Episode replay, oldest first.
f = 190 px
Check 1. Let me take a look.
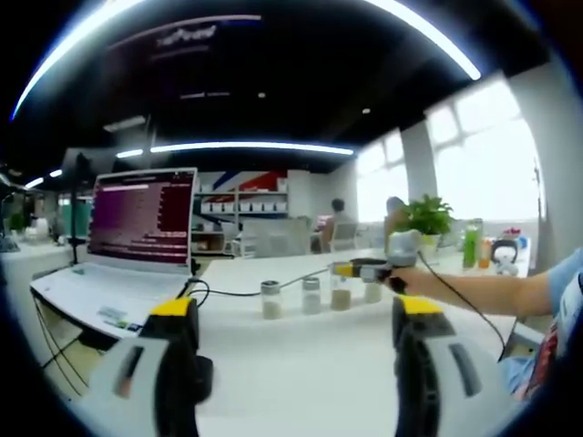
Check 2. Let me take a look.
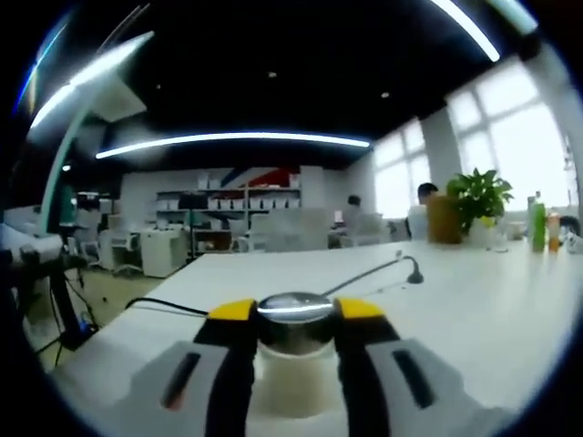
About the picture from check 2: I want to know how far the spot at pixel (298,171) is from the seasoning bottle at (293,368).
538 centimeters
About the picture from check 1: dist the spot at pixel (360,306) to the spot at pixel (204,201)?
514 centimeters
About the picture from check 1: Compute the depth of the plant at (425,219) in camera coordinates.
90 centimeters
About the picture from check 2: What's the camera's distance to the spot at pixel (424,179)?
263 centimeters
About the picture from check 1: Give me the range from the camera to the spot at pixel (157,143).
307 centimeters
